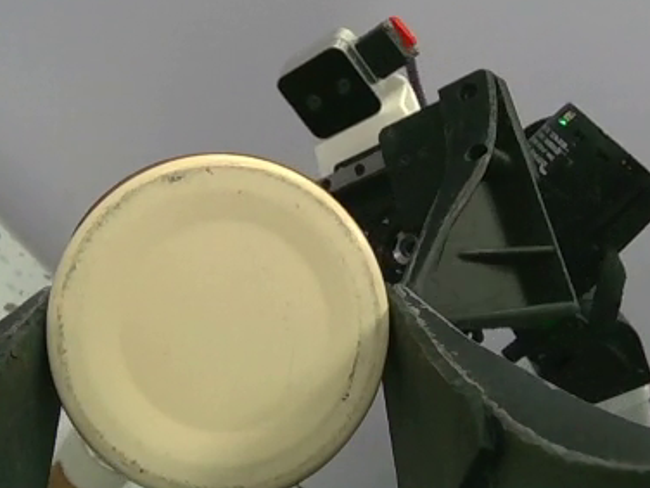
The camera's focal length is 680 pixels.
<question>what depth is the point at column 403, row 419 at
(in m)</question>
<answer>roughly 0.125 m</answer>
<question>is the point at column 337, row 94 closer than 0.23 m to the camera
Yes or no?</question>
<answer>no</answer>
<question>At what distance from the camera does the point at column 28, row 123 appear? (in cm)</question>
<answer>roughly 84.6 cm</answer>
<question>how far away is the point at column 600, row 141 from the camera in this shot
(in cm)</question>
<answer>roughly 32.7 cm</answer>
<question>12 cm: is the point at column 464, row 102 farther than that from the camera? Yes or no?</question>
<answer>yes</answer>
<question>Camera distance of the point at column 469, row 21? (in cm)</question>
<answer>roughly 66.0 cm</answer>
